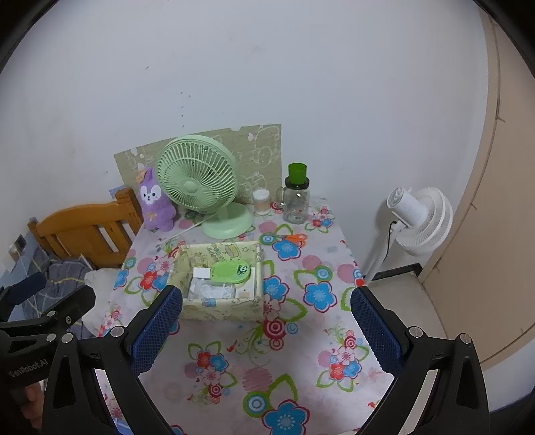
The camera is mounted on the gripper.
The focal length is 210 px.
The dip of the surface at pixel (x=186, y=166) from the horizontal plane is 86°.
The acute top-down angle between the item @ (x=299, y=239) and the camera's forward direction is 68°.
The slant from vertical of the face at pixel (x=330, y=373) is 90°.
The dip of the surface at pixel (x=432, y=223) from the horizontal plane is 58°.
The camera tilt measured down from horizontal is 38°.
